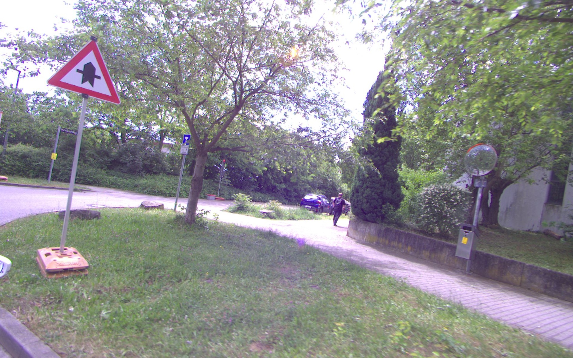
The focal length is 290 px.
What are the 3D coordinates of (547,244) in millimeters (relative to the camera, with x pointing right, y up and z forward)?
(7894, -1692, 8966)

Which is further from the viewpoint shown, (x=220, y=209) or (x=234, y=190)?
(x=234, y=190)

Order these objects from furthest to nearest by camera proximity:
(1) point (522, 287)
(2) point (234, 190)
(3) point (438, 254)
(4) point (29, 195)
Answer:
(2) point (234, 190)
(4) point (29, 195)
(3) point (438, 254)
(1) point (522, 287)

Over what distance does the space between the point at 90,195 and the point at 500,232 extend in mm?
17524

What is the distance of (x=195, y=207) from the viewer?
8031 millimetres

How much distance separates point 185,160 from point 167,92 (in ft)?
72.4

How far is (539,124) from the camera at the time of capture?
3984mm

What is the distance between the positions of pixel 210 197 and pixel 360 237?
13627 mm

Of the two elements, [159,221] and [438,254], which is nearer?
[159,221]

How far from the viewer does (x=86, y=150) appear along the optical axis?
19.3 m

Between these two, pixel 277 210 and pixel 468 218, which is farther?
pixel 277 210

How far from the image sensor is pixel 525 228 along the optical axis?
39.9 ft

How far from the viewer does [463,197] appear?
8.64m

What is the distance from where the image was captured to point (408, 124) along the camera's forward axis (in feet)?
11.2

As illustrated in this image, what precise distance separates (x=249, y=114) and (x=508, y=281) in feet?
26.0

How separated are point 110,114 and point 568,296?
12870 mm

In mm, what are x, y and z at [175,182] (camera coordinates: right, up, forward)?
(-7736, 314, 20348)

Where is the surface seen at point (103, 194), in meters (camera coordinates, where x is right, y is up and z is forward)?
(-9.42, -0.38, 15.03)

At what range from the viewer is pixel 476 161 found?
7697mm

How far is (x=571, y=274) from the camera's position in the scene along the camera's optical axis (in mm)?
6265

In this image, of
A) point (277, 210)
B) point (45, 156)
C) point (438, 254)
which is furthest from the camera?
point (45, 156)

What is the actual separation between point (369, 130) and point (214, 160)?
50.6 feet

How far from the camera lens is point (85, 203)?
11338mm
